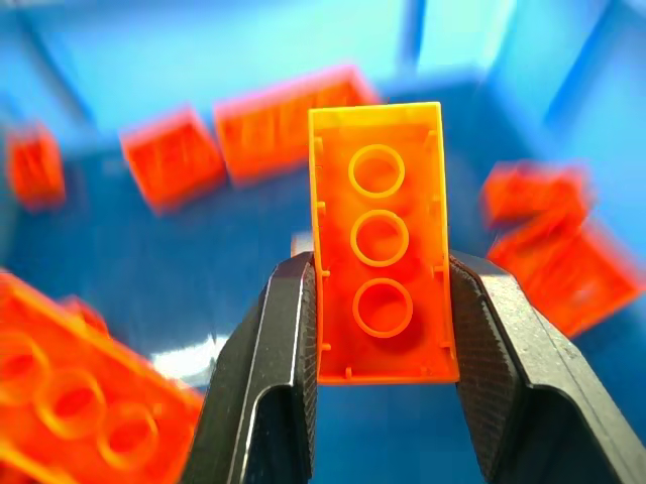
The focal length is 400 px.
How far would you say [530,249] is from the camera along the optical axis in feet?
0.418

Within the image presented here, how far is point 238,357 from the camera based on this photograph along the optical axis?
6.2 cm

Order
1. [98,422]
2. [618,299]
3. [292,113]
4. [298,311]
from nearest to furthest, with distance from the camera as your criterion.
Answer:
1. [298,311]
2. [98,422]
3. [618,299]
4. [292,113]

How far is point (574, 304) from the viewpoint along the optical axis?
4.53 inches

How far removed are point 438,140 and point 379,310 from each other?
38 mm

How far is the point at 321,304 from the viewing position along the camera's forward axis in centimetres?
8.6

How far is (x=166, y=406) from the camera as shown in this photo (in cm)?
9.4

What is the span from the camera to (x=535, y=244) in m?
0.128

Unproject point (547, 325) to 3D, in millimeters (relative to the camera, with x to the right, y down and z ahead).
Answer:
(37, 14, 64)

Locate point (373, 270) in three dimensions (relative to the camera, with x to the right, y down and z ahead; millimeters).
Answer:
(12, 6, 87)

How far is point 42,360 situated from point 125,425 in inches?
0.96

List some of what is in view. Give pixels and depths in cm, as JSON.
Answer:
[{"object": "orange brick", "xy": [381, 243], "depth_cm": 8.8}]

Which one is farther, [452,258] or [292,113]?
[292,113]

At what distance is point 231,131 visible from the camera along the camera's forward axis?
6.46 inches

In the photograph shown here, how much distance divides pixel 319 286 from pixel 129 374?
51 millimetres

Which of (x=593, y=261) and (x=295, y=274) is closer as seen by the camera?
(x=295, y=274)

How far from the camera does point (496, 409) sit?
0.205ft

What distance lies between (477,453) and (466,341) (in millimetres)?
20
